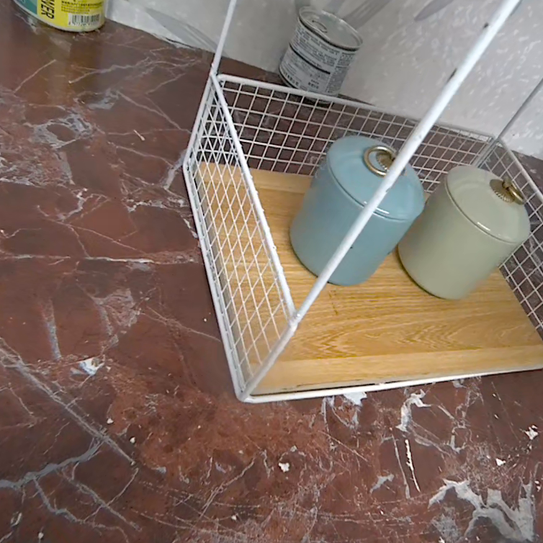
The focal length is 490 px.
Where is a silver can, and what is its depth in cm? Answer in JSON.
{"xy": [325, 42], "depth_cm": 49.6}
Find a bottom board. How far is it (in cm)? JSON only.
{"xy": [378, 330], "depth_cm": 36.1}
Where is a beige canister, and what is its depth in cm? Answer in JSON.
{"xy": [460, 240], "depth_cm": 35.6}
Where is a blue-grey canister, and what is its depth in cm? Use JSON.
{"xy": [359, 160], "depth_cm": 31.8}
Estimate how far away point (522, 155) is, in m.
0.693
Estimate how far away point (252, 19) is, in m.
0.532
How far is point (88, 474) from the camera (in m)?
0.241
